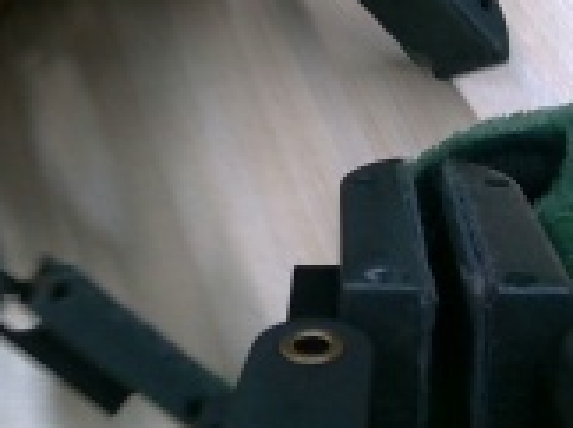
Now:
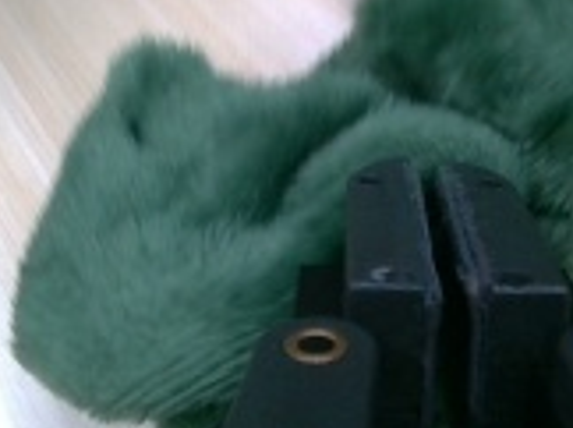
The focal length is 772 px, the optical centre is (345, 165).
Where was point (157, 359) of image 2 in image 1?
out of view
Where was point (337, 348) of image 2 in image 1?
on the gripper
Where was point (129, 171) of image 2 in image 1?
out of view
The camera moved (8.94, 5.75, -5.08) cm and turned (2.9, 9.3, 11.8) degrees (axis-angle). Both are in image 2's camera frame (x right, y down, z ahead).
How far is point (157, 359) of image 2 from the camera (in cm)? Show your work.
Same point in image 1: out of view, so can't triangulate
Depth ≈ 8.9 cm
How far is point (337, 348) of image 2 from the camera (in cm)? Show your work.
Same point in image 1: it moves with the camera, so can't triangulate
Depth ≈ 6.9 cm
